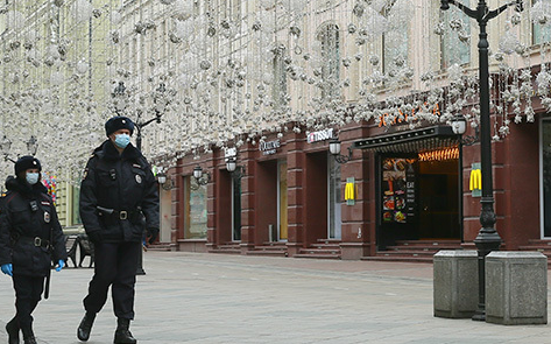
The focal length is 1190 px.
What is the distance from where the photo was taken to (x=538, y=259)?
13.5 meters

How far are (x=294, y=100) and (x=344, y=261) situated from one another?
615 centimetres

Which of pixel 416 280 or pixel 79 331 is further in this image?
pixel 416 280

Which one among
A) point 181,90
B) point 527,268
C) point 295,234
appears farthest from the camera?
point 295,234

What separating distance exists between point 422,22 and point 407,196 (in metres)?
7.01

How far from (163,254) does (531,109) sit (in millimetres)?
26613

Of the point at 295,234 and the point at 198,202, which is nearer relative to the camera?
the point at 295,234

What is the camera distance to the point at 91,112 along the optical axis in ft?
111

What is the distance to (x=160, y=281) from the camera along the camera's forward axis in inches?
997

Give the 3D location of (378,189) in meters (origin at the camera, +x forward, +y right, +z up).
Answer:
(35.93, 3.09, -0.52)

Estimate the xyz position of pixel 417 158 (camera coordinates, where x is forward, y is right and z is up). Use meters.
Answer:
(36.22, 4.32, 0.43)

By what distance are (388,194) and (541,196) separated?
755cm

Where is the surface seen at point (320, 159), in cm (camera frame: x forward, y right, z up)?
(4016, 153, 43)

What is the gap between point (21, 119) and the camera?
30487 millimetres

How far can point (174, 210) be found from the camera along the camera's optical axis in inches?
2164

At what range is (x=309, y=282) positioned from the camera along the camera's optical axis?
24.9m

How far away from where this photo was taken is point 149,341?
12176mm

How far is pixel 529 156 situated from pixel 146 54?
19.3 m

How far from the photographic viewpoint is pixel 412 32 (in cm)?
3202

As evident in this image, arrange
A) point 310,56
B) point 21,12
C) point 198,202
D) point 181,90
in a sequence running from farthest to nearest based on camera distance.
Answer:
1. point 198,202
2. point 181,90
3. point 310,56
4. point 21,12

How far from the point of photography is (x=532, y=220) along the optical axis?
1146 inches

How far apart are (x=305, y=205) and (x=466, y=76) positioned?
39.3ft

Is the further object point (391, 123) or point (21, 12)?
point (391, 123)
